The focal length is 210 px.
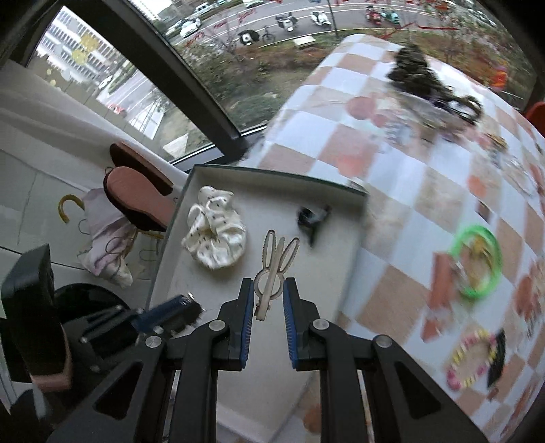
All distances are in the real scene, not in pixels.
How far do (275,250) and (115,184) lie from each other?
42.3 cm

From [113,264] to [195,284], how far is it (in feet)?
1.22

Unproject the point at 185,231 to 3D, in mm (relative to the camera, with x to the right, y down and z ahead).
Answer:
(-111, -1, 269)

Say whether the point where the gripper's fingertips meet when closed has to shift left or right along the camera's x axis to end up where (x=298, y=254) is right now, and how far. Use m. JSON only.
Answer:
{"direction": "right", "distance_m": 0.031}

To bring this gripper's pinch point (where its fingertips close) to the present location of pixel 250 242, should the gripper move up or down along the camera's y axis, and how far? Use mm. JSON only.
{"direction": "up", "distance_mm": 25}

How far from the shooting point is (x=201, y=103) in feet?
1.76

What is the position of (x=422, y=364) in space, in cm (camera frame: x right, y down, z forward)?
(16.5, 14.0, 14.1)

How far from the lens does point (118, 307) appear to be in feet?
0.51

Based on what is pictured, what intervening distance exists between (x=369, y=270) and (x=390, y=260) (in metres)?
0.03

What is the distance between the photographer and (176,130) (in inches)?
73.19

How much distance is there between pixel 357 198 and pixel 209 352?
178 mm

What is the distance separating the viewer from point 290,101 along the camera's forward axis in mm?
281

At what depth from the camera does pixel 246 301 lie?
9.5cm

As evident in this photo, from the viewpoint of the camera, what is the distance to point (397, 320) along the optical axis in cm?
16.7

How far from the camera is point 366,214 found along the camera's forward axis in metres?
0.20

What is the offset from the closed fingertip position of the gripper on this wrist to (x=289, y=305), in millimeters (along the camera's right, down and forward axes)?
(9, -3, -37)

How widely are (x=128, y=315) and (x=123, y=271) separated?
41.1 centimetres

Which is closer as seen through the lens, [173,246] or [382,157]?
[382,157]

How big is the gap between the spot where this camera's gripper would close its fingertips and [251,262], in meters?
0.10

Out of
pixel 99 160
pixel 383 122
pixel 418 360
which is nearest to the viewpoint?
pixel 418 360

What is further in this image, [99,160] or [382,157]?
[99,160]

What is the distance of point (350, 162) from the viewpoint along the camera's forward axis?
22.3cm

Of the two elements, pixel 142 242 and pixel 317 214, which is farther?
pixel 142 242

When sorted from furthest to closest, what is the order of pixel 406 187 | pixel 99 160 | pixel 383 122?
pixel 99 160 > pixel 383 122 > pixel 406 187

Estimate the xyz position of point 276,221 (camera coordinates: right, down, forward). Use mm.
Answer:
(11, -12, 231)

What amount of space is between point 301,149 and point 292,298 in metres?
0.21

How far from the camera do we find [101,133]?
39.1 cm
